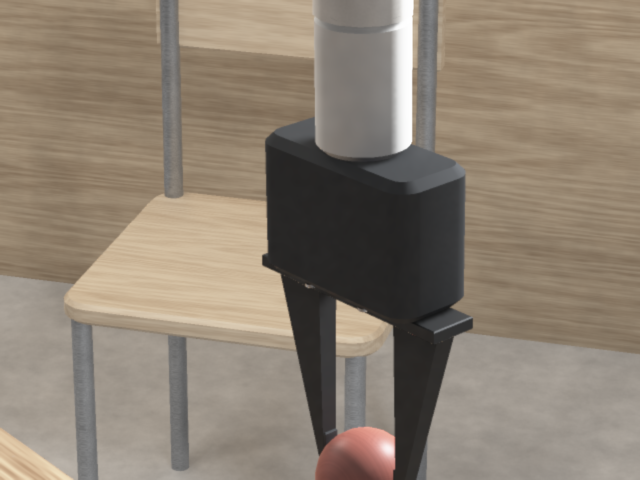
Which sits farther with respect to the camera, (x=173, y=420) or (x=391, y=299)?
(x=173, y=420)

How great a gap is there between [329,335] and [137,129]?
9.871 feet

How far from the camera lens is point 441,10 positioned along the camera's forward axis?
3113 millimetres

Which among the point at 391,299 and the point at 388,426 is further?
the point at 388,426

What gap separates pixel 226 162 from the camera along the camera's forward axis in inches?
156.24

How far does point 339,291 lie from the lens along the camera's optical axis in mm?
959

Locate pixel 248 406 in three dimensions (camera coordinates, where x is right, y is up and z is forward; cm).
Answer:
(-11.8, -27.4, 371.0)

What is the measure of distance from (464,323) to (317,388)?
0.101m

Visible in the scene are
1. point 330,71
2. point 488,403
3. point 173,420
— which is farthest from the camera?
point 488,403

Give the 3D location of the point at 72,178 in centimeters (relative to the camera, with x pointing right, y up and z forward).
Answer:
(-44.7, 11.1, 406.6)

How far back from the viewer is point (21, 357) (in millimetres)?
3873

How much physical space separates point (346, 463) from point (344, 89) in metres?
0.177

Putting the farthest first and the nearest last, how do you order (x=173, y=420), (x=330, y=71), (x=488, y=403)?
(x=488, y=403), (x=173, y=420), (x=330, y=71)

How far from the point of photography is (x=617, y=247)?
3828 mm

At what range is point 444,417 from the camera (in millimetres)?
3678

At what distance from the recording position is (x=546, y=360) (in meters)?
3.870

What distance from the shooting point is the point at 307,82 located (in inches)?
152.23

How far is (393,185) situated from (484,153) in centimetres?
292.4

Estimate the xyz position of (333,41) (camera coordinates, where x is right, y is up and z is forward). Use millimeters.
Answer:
(6, 81, 919)

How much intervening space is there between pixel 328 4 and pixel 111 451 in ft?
8.889

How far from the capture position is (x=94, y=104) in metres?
3.995

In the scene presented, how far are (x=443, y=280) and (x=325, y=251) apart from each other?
0.053 metres

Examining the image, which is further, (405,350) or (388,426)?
(388,426)
